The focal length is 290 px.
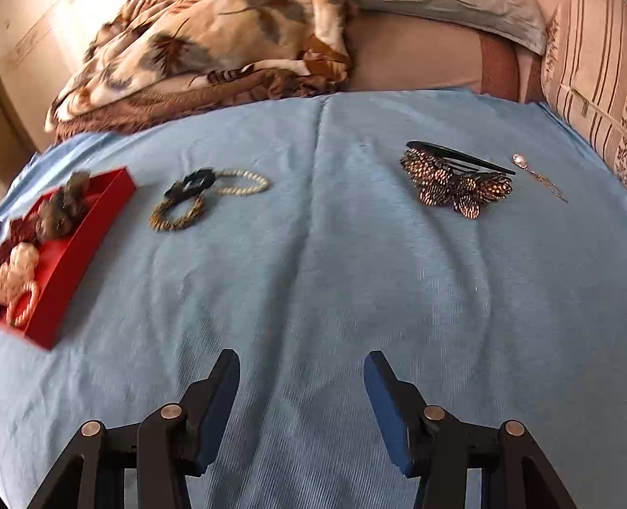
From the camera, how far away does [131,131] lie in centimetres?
47.4

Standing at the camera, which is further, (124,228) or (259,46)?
(259,46)

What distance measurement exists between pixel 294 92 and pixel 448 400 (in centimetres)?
48.8

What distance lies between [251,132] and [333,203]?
0.191m

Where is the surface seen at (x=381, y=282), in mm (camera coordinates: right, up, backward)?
(45, -18, -186)

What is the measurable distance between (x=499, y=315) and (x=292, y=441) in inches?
5.83

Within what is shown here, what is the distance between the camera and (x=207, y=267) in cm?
21.4

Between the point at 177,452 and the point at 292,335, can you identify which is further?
the point at 292,335

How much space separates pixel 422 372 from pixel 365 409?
38 millimetres

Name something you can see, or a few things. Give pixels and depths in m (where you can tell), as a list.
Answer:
- thin silver earring [537, 176]: 0.243 m
- butterfly clip [458, 183]: 0.197 m
- gold bracelet [178, 213]
- pearl bracelet [24, 304]
- leaf-patterned blanket [222, 38]
- tray [73, 258]: 0.213 m

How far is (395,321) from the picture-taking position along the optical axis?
0.546 feet

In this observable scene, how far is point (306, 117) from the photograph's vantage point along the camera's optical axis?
0.363m

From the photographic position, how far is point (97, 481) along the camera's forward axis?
3.7 cm

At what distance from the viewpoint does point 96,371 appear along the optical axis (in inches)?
6.20

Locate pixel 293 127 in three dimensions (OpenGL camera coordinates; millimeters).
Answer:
(-24, 165, -345)

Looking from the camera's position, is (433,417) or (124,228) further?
(124,228)

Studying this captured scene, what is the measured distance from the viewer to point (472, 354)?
0.143m

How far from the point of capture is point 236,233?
234mm
